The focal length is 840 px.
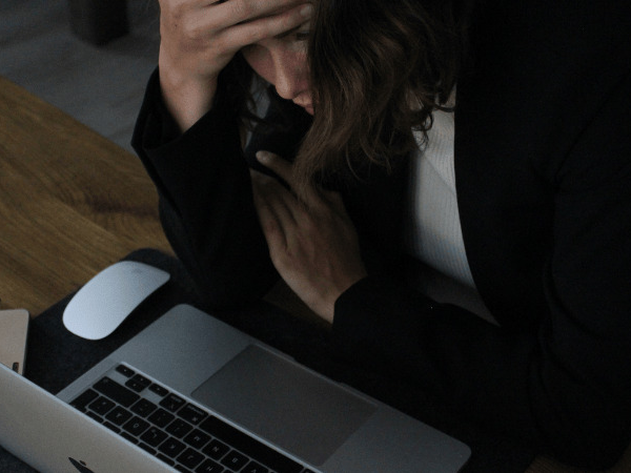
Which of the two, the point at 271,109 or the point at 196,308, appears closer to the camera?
the point at 196,308

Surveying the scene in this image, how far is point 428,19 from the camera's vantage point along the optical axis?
0.76m

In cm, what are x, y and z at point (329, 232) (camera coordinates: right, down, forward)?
(2, 0, 101)

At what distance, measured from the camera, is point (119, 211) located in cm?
111

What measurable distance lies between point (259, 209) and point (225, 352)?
0.68 feet

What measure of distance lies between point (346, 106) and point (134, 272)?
343mm

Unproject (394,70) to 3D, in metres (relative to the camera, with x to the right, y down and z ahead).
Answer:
(0.07, -0.15, 0.78)

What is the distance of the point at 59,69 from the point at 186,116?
231 centimetres

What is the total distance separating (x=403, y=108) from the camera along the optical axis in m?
0.86

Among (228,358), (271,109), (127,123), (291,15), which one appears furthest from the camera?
(127,123)

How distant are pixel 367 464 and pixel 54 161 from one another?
661mm

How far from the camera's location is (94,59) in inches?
125

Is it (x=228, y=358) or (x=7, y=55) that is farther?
(x=7, y=55)

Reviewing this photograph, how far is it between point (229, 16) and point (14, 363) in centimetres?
43

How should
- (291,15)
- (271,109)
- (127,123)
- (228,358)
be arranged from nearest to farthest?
(291,15), (228,358), (271,109), (127,123)

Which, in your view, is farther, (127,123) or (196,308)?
(127,123)

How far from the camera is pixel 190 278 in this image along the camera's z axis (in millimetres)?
1021

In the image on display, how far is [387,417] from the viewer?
83cm

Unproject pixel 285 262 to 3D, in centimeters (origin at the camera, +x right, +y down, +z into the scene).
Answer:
(-3, 3, 97)

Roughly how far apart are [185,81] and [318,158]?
0.57 ft

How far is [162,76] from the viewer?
96 cm

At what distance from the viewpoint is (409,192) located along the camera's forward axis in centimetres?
107

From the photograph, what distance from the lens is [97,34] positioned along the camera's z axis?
3223 mm
